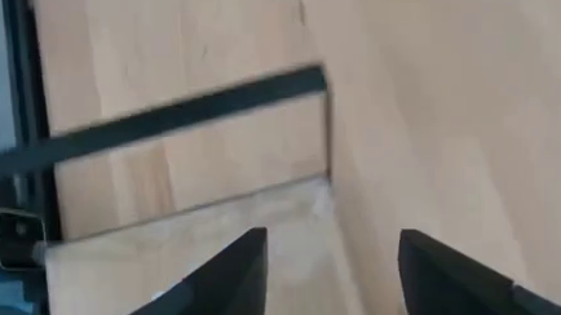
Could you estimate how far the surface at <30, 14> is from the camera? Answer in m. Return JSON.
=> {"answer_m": 0.403}
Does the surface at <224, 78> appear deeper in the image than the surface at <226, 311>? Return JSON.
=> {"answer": true}
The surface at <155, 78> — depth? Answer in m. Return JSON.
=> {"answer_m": 0.363}
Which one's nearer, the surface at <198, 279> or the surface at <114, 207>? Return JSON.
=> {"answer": "surface at <198, 279>"}
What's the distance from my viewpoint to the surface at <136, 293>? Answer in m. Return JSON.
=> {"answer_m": 0.270}
